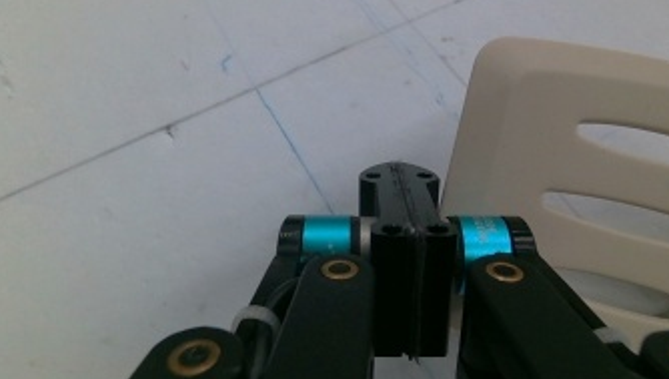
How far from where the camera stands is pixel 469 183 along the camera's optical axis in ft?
0.32

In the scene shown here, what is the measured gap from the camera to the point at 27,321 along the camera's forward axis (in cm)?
12.2

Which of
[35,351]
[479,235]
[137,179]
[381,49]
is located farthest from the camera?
[381,49]

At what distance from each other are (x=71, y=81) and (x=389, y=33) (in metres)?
0.12

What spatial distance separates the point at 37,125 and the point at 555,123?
160mm

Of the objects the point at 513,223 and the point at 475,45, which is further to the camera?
the point at 475,45

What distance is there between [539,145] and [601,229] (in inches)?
0.99

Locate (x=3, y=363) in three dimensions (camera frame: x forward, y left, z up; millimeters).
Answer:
(117, 87, -46)

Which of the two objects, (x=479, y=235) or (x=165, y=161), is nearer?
(x=479, y=235)

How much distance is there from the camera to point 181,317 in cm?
12.1

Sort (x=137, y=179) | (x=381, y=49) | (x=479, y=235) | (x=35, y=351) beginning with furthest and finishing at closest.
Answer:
1. (x=381, y=49)
2. (x=137, y=179)
3. (x=35, y=351)
4. (x=479, y=235)

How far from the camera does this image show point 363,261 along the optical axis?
2.89 inches

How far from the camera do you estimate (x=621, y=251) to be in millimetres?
95

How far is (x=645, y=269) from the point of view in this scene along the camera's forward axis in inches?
3.78

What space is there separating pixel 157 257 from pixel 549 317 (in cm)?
10.7

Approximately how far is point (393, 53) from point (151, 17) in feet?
0.32

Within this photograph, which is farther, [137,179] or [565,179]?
[137,179]

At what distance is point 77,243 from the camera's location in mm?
131

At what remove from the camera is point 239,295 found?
12.3cm

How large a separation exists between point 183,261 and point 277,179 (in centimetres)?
3.7

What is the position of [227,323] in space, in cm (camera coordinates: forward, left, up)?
(11.9, 2.9, -3.6)

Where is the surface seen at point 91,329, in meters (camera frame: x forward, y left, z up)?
(0.120, 0.066, -0.038)

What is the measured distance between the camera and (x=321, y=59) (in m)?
0.16
